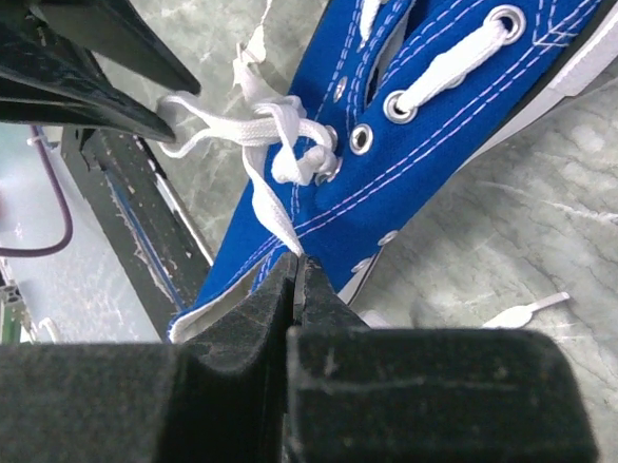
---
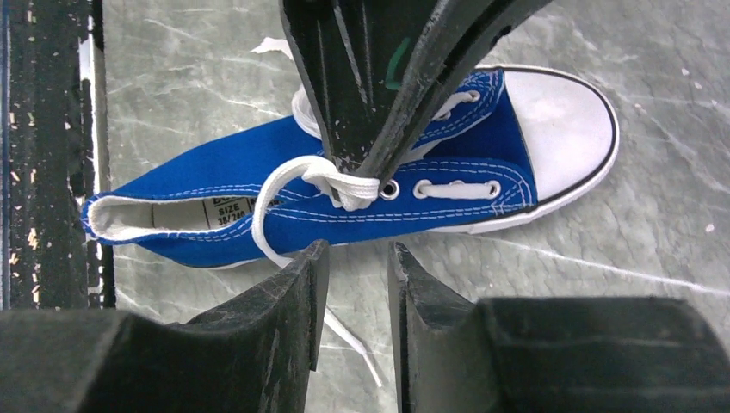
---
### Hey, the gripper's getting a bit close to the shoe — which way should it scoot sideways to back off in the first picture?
Left

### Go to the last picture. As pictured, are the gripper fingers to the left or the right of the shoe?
Right

